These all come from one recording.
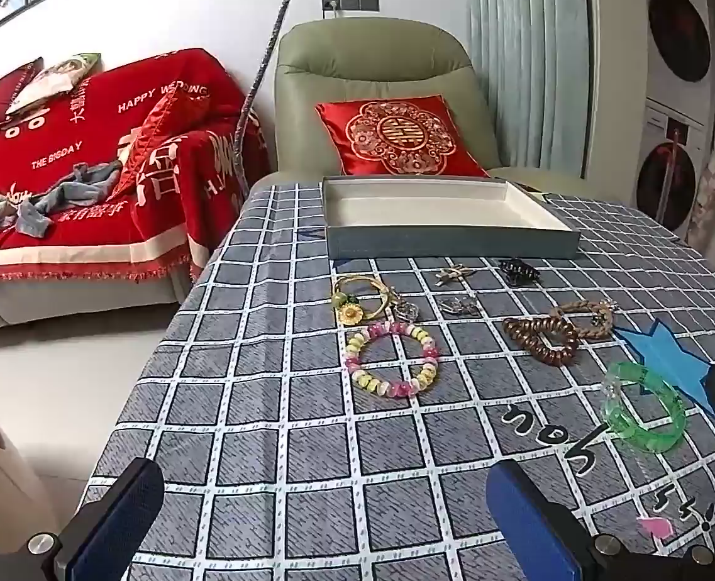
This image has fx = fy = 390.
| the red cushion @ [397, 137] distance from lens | 1038 millimetres |
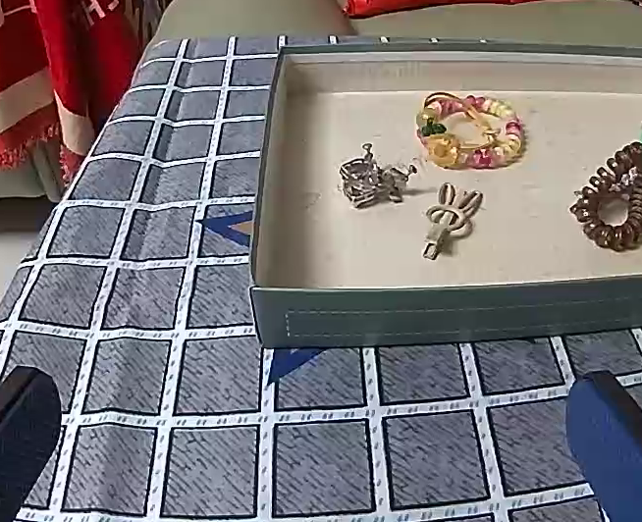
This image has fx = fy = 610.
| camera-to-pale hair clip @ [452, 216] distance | 288 millimetres |
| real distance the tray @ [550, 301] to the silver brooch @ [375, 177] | 114 millimetres |
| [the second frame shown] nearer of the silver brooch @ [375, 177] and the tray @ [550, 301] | the tray |
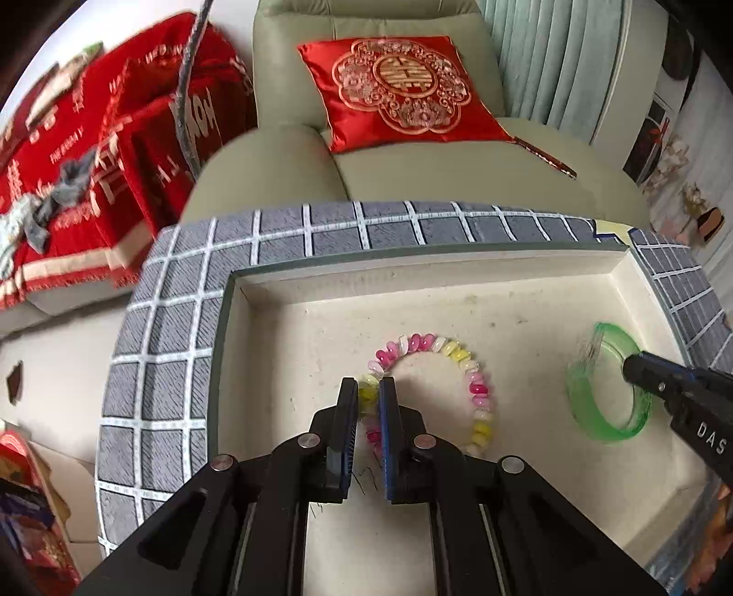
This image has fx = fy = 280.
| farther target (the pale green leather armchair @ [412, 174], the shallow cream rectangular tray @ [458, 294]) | the pale green leather armchair |
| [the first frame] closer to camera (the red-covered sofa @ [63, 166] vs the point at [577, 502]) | the point at [577, 502] |
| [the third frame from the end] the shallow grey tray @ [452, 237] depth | 385 millimetres |
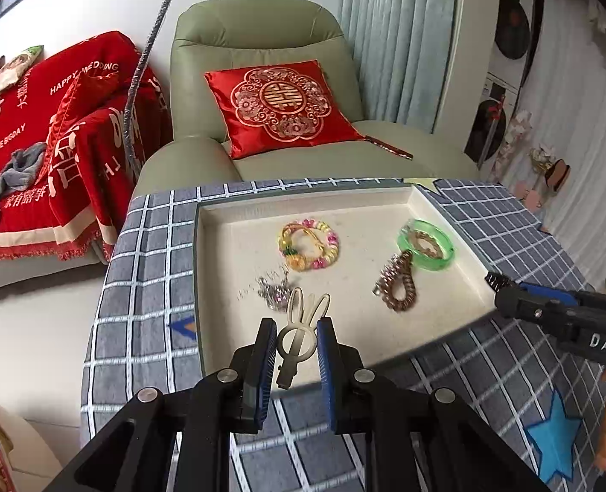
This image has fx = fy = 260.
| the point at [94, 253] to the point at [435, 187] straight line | 997 millimetres |
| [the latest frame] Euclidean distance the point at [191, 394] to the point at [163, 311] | 176 millimetres |
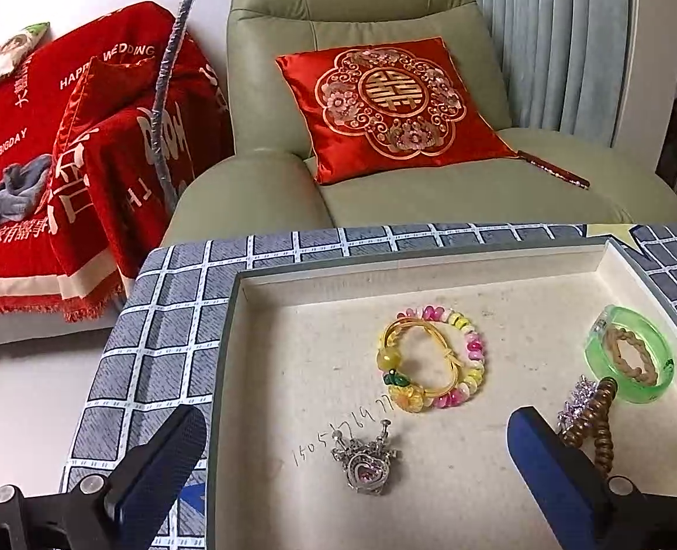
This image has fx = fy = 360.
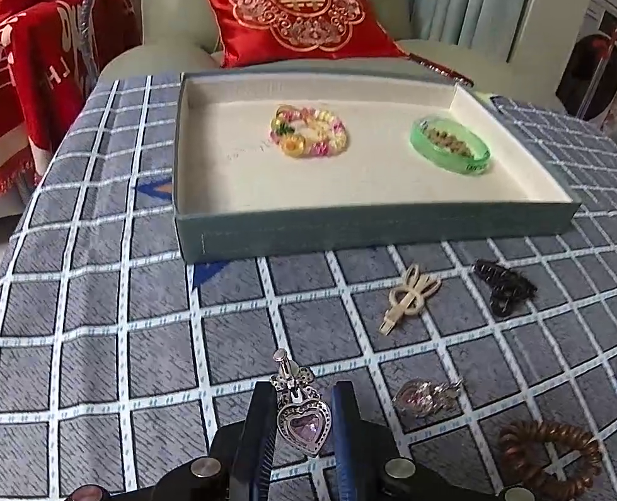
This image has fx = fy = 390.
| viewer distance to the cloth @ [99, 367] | 161 millimetres |
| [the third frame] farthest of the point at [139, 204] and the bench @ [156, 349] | the point at [139, 204] |
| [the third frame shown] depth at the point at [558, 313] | 157 millimetres |
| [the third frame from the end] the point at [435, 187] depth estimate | 424 millimetres |
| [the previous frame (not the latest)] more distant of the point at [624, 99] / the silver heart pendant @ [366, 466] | the point at [624, 99] |
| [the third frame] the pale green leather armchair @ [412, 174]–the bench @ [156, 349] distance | 427 millimetres |
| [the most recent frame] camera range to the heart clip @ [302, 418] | 129 millimetres |
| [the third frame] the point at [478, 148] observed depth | 471 millimetres |
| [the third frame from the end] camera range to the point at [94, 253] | 695 millimetres |
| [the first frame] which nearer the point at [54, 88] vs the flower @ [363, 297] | the flower @ [363, 297] |
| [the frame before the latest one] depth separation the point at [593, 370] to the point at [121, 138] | 383 millimetres |
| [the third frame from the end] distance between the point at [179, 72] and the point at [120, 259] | 852 millimetres |
